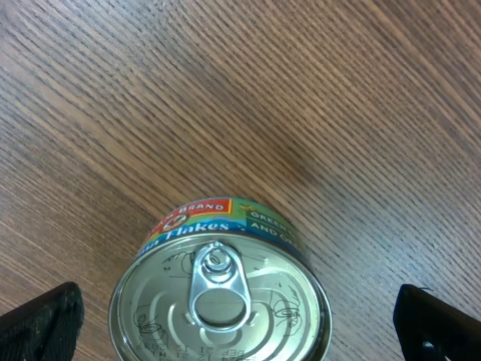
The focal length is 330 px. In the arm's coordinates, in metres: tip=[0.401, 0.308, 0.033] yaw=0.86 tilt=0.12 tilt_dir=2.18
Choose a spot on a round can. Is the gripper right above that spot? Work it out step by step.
Round can: pixel (219, 299)
Going straight down, the gripper lands at: (237, 280)
Error right in the picture ~ -0.006 m
Error up in the picture ~ -0.007 m
Picture right, in the arm's axes = (cos(yaw), sin(yaw)) = (cos(0.86), sin(0.86)) = (0.652, 0.758)
Picture up, in the arm's axes = (-sin(yaw), cos(yaw)) = (-0.758, 0.652)
Move = error right * picture right + error up * picture up = -0.006 * (0.652, 0.758) + (-0.007) * (-0.758, 0.652) = (0.001, -0.009) m
Target = tip + move = (0.401, 0.308) + (0.001, -0.009) = (0.402, 0.299) m
Length of the move = sqrt(0.001**2 + (-0.009)**2) = 0.009 m
Lined up (within 0.02 m)? 0.009 < 0.02, so yes
